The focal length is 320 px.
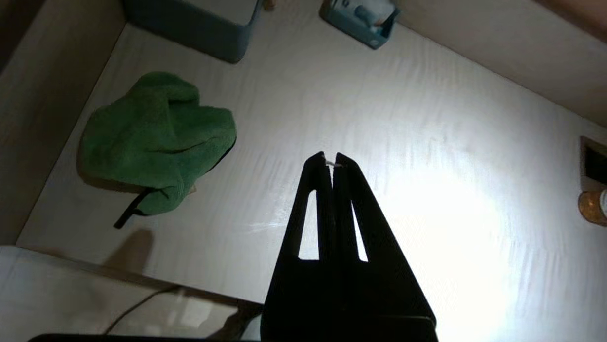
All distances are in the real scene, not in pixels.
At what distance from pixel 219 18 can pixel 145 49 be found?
5.16 inches

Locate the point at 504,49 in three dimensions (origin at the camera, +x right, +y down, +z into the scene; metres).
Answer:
(0.379, -0.228, 0.603)

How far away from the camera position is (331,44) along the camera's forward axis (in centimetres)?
54.9

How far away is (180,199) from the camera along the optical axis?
0.401 meters

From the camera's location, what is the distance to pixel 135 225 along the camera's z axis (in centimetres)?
39.3

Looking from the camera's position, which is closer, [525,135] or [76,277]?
[76,277]

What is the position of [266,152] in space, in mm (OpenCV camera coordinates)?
(-53, -27, 467)

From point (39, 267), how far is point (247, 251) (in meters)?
0.239

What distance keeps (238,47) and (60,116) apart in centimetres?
22.8

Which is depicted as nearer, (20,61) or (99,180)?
(20,61)

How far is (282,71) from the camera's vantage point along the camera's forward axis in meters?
0.506

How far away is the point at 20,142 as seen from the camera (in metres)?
0.302

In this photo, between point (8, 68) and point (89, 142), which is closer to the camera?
point (8, 68)

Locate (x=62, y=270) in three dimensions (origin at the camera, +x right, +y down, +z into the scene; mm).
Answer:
(-282, 117, 367)

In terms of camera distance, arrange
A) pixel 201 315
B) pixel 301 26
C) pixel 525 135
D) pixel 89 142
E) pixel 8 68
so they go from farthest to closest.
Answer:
pixel 525 135 > pixel 301 26 > pixel 201 315 > pixel 89 142 > pixel 8 68

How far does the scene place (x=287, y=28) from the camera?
1.731 ft

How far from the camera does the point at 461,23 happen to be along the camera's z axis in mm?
573

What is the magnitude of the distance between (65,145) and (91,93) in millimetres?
75

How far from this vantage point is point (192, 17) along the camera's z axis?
1.297ft

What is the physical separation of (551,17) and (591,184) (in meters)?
0.386

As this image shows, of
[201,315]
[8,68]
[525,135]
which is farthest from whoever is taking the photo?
[525,135]

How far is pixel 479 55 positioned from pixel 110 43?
0.641 m

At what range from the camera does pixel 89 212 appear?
0.380m
